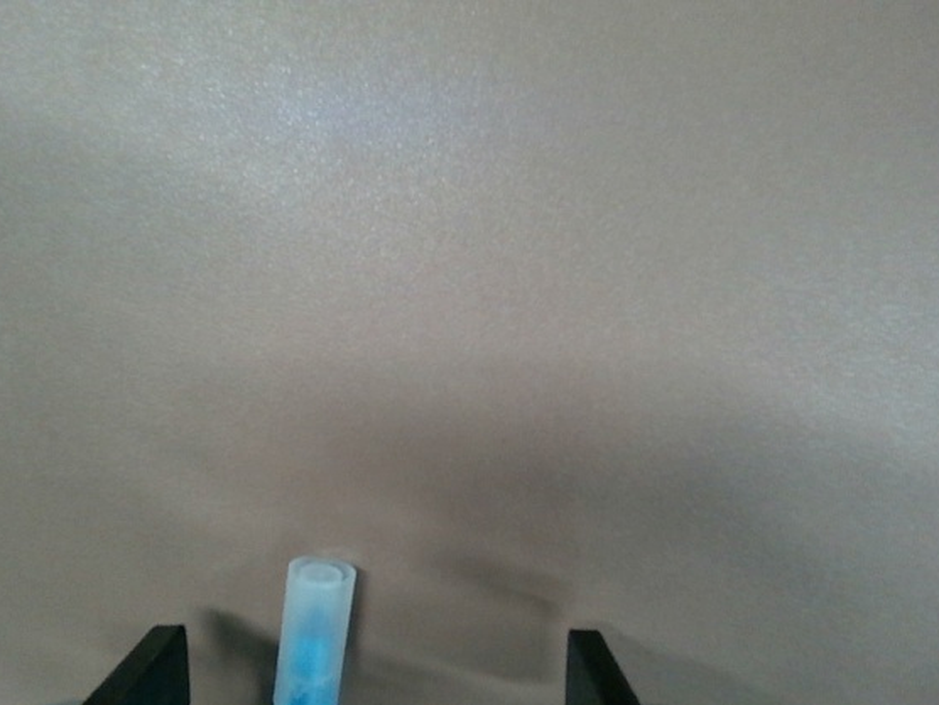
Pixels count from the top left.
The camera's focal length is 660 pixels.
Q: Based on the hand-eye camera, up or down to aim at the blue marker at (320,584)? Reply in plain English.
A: For the jaws to point directly at the blue marker at (320,584), the camera frame direction is up.
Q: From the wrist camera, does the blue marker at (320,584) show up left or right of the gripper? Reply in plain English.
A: The blue marker at (320,584) lies to the gripper's left.
